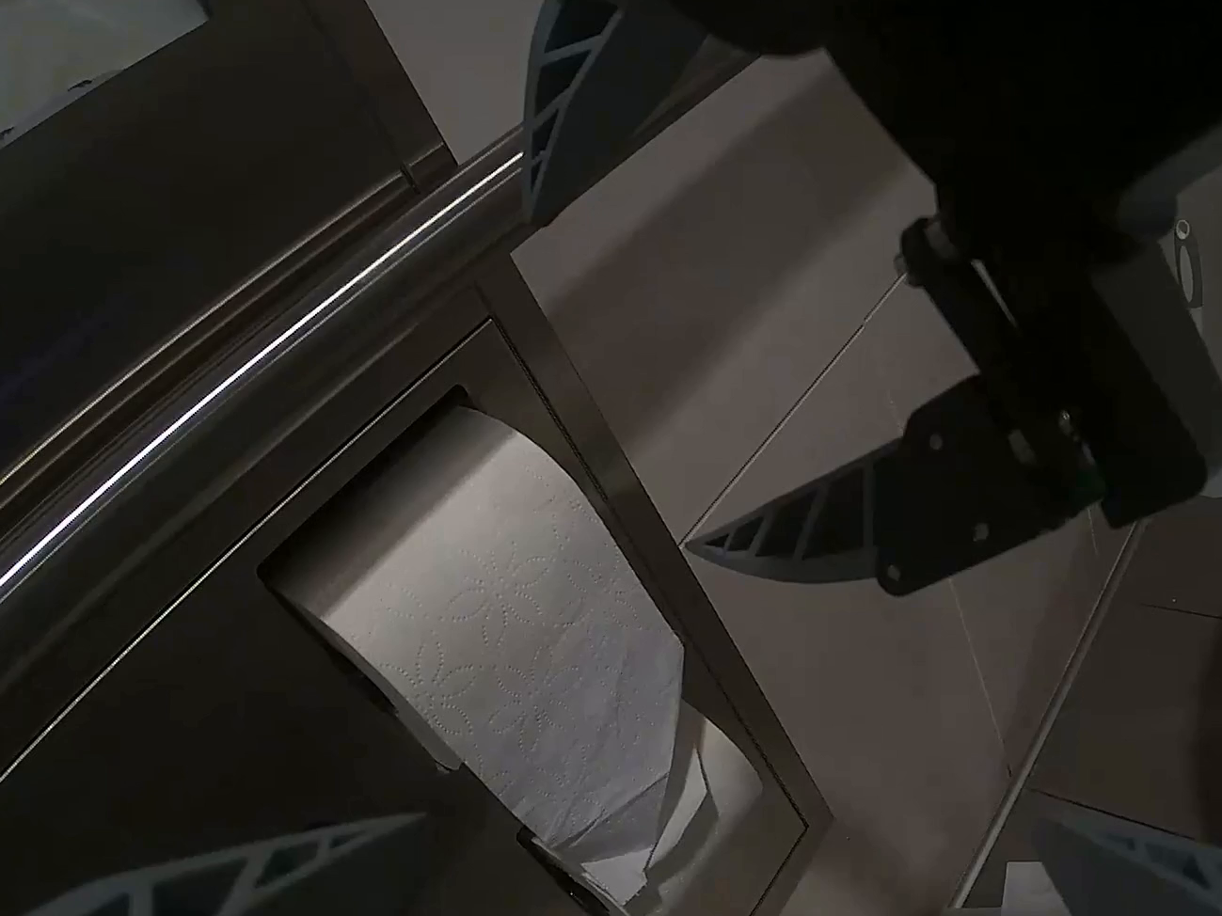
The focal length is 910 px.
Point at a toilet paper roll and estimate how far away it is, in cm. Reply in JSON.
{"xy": [467, 580], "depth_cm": 38.5}
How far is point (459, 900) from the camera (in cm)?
46.7
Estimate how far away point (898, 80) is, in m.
0.107
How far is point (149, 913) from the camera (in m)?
0.076
